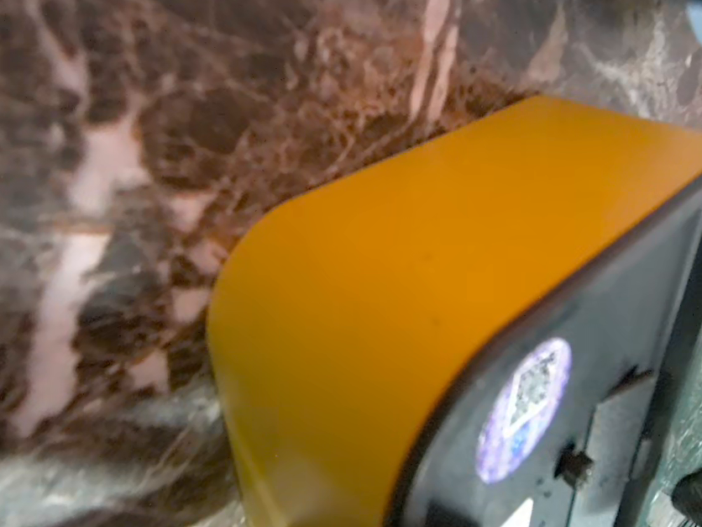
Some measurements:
Query: How far away from the viewer does the spot at (452, 281) sit?
Result: ~7 cm.
Query: How far away from the viewer does the spot at (397, 258) sit?
Result: ~7 cm.
Query: How far away from the viewer does the spot at (686, 293) sit?
Result: ~12 cm.
Query: How far away from the viewer does the spot at (600, 350) sit?
Result: ~10 cm.
Query: How far away from the viewer does the spot at (665, 85) sit?
Result: ~16 cm.
